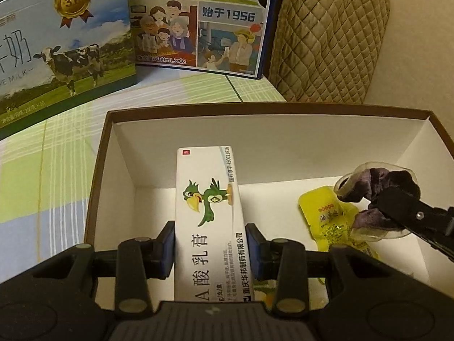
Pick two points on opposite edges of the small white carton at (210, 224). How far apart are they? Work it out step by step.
True span ≈ 3.5 cm
Endpoints: (175, 224), (244, 224)
Span in the image = 244 − 175 = 69 px
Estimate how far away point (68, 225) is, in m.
0.265
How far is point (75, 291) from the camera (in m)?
0.060
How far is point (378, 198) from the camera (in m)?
0.159
